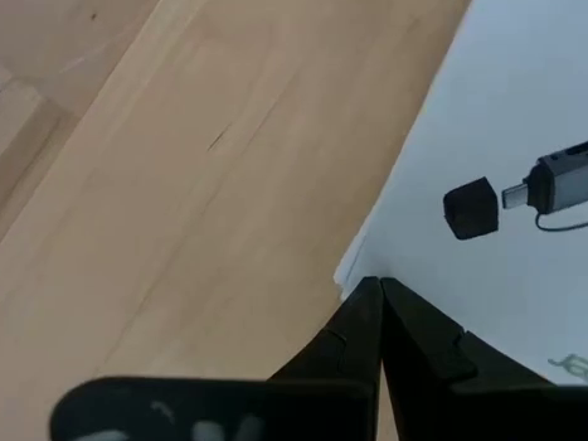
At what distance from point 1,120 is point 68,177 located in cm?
2.5

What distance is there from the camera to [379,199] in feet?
0.35

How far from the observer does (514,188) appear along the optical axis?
0.09 meters

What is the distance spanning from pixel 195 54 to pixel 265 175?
39 mm

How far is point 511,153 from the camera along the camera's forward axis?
0.09 meters

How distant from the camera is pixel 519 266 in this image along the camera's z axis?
0.316ft

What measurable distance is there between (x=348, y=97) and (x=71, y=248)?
0.287 ft

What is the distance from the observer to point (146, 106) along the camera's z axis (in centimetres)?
11.7

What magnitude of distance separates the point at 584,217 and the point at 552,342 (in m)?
0.03

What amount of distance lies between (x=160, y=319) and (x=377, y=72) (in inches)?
3.57

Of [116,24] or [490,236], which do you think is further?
[116,24]

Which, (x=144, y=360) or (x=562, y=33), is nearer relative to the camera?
(x=562, y=33)

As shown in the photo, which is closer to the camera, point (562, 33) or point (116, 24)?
point (562, 33)

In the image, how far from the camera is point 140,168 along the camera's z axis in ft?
0.38

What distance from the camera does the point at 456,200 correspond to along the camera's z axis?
0.10 m

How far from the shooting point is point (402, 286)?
95mm

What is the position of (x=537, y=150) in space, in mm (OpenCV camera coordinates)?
(58, -17, 92)

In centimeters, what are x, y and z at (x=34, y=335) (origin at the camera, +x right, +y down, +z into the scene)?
(-7.2, 3.2, 11.9)

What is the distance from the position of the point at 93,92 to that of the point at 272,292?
0.245 feet

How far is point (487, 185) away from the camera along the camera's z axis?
0.10 meters

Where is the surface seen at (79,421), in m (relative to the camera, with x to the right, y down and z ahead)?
(-0.019, 0.018, 0.038)
